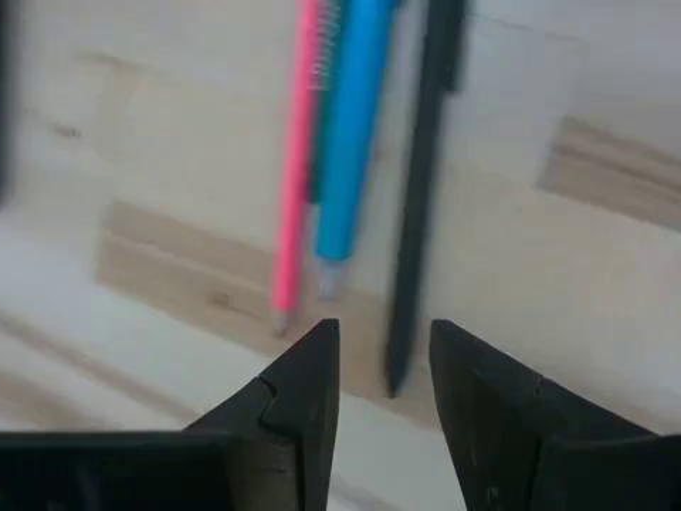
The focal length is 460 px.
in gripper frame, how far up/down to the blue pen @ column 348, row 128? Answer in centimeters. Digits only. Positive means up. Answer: 4.3
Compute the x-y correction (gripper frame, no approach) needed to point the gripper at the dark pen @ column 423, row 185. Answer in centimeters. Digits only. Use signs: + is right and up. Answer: [1.5, 2.6]
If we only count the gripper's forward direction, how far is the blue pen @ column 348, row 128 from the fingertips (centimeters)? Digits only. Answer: 5.5
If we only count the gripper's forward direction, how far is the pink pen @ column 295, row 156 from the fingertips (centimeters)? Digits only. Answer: 6.3
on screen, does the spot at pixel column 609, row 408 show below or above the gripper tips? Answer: below
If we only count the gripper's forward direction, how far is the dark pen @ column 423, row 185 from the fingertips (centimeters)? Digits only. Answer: 5.0
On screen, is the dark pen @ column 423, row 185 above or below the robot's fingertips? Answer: above
